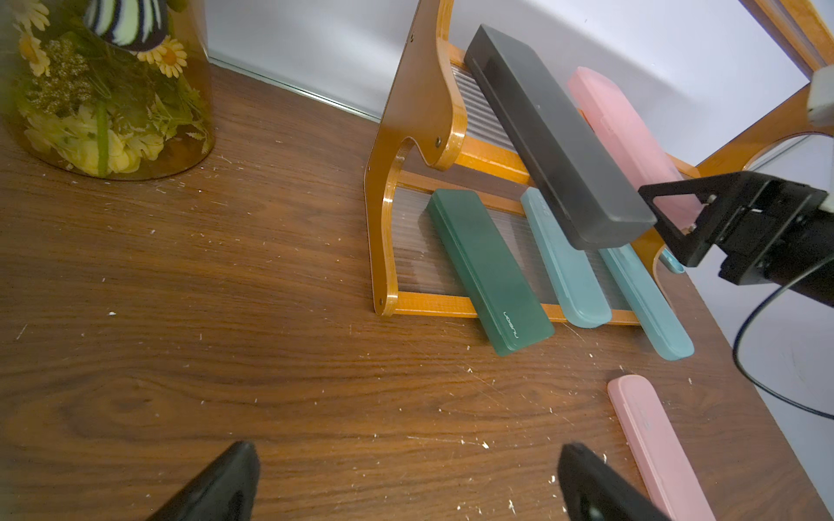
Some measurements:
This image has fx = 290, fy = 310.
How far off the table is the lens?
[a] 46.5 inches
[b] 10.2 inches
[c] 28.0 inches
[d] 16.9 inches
b
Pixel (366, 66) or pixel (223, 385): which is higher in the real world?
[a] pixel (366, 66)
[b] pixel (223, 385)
a
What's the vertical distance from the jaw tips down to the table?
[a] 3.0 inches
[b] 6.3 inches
b
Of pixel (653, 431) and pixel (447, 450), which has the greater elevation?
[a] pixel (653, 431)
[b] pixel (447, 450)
a
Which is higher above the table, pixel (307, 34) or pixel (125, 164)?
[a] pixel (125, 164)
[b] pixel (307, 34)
b
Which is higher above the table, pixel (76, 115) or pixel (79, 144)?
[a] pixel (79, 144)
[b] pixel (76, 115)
b
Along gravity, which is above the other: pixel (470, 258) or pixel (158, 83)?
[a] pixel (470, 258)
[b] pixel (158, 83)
b
